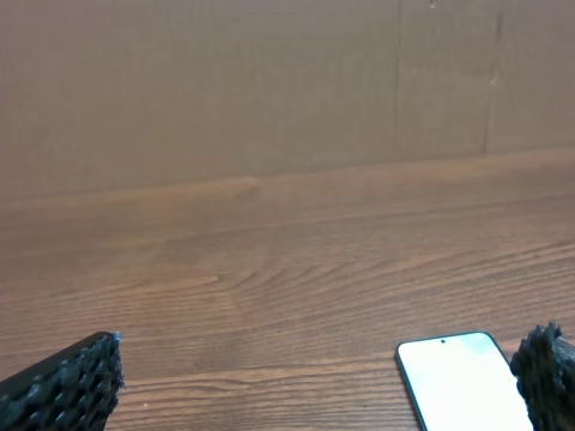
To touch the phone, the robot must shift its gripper 11 cm right, 15 cm down and 12 cm forward.
